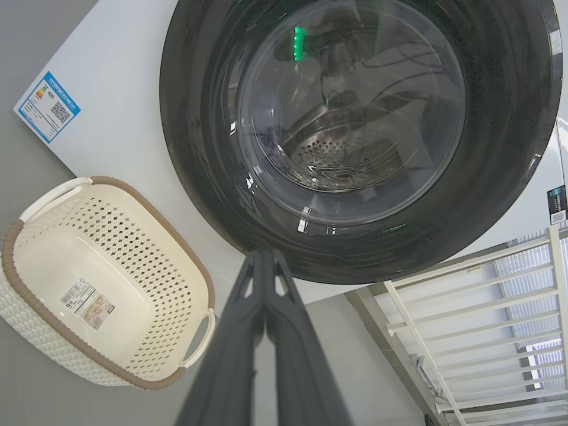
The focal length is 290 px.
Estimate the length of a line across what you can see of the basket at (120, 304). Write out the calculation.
Physical size ≈ 27.7 cm
Edges: (26, 210), (185, 369)
Apparent size = √((185 - 26)² + (369 - 210)²) = 225 px
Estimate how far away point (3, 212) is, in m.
0.383
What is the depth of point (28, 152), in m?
0.443
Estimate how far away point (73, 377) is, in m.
0.375
